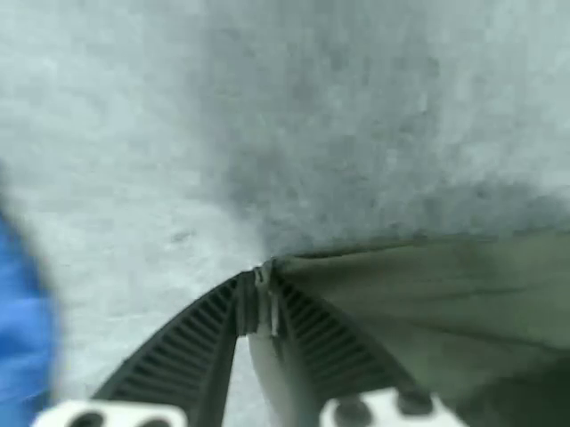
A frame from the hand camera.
Query: Can you tell how far point (x=103, y=47) is from the camera? Reply in plain English.
Result: Looks like 5.2 inches.
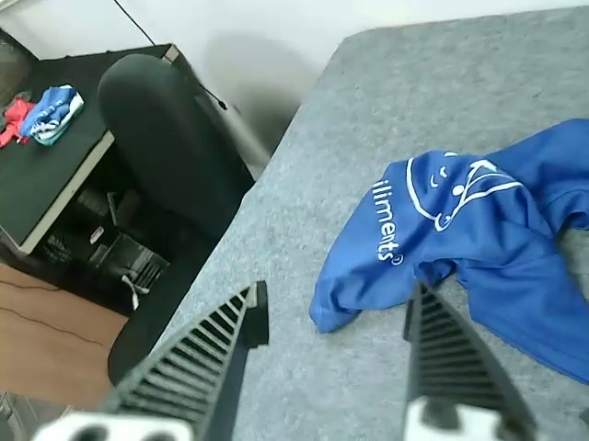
Query: Can you tell how far point (x=165, y=390) is from the camera? Reply in plain English.
Result: Looks like 3.4 inches.
